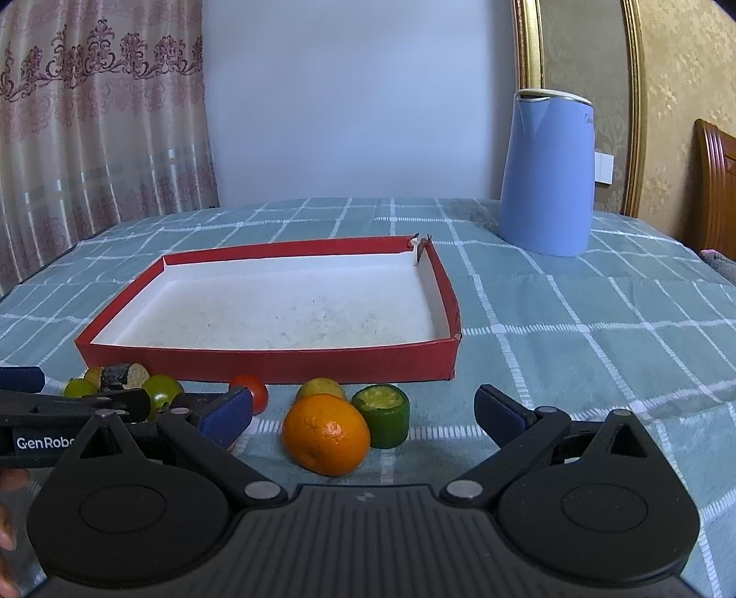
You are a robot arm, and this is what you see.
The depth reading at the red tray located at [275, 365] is 214 mm.
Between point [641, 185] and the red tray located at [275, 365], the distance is 1078 mm.
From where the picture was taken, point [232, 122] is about 1149 mm away.
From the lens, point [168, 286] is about 365 mm away.
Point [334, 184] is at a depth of 1163 mm.
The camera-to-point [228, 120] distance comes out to 1151 mm.
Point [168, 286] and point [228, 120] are 1108 mm apart.
